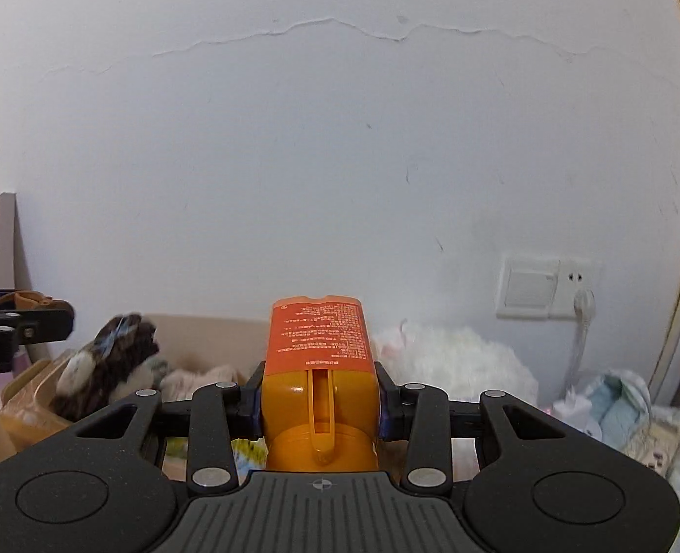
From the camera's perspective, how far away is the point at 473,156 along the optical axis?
0.406 meters

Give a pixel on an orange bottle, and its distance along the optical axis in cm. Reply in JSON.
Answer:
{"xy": [319, 384], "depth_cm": 9.8}

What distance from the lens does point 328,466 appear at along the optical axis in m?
0.085

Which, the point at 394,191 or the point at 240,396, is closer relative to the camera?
the point at 240,396

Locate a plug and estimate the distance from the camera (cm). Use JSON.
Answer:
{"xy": [579, 303], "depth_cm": 45.0}

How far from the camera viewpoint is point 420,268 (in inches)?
17.92

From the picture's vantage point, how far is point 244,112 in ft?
1.307

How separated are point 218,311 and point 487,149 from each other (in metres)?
0.415

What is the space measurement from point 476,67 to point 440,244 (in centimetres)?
23.1

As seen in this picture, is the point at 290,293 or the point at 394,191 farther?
the point at 290,293

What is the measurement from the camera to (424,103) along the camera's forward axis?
38.8 cm

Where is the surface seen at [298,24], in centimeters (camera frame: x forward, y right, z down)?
(35.8, -4.6, -30.4)

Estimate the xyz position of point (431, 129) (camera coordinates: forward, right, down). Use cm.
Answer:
(39.8, 10.9, -17.5)

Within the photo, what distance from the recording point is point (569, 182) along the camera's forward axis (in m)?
0.407

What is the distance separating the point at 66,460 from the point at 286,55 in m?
0.442

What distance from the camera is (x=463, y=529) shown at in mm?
43

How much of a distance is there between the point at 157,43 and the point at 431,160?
1.282ft

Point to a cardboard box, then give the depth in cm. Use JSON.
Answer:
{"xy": [207, 330], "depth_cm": 38.6}

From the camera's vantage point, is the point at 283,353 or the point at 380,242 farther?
the point at 380,242

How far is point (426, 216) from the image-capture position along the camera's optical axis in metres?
0.433
